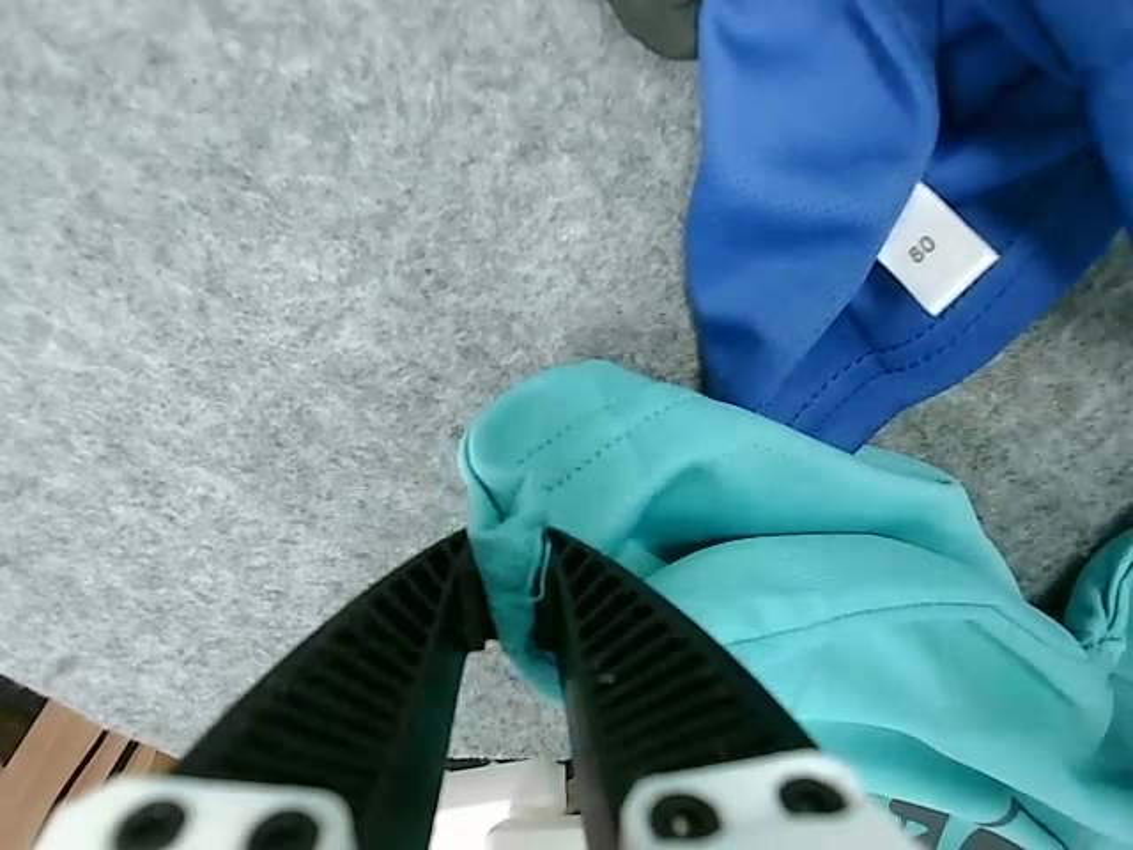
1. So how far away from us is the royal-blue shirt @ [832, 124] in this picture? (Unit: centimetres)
13.4 centimetres
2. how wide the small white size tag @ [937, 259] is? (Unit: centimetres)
1.6 centimetres
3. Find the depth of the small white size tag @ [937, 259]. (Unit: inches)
5.4 inches
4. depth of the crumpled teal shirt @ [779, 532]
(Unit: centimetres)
16.1 centimetres
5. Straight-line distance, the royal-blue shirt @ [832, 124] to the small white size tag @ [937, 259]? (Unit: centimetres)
2.9 centimetres
